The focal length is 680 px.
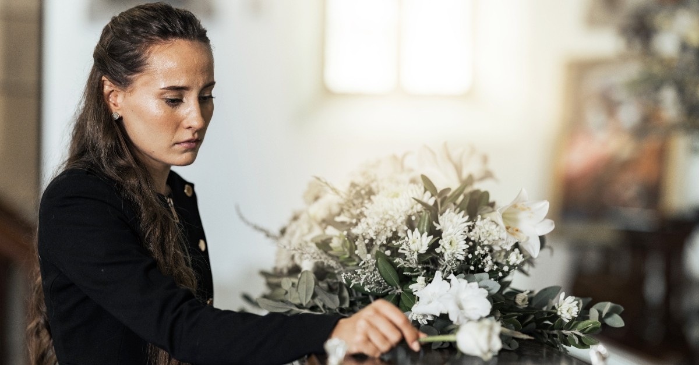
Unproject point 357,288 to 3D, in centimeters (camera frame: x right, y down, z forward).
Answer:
(2, 20, 130)

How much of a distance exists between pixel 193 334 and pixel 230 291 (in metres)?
1.97

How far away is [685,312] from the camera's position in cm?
437

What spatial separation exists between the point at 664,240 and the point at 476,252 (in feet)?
11.6

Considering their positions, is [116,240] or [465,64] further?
[465,64]

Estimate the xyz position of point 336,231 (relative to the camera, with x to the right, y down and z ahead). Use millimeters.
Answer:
(-28, 107, 1471)

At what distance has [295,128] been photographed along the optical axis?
311 centimetres

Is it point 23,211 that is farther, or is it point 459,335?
point 23,211

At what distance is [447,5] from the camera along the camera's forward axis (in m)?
3.55

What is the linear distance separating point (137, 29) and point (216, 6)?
1.72 metres

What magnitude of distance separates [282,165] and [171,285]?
1967mm

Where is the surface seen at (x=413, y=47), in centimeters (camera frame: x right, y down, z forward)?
(33, -70, 352)

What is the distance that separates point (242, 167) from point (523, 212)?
6.09ft

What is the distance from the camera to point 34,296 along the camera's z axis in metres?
1.56

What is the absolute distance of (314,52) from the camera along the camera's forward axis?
10.4 ft

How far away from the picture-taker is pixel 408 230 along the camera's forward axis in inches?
48.3

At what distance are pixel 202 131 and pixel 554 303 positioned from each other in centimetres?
76

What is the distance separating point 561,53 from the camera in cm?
422

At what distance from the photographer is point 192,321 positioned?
1042 millimetres

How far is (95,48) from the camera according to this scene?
1.44m

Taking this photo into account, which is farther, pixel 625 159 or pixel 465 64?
pixel 625 159

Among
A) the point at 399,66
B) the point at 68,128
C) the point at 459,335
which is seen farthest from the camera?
the point at 399,66

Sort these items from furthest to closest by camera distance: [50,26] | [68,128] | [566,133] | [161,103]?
[566,133]
[50,26]
[68,128]
[161,103]
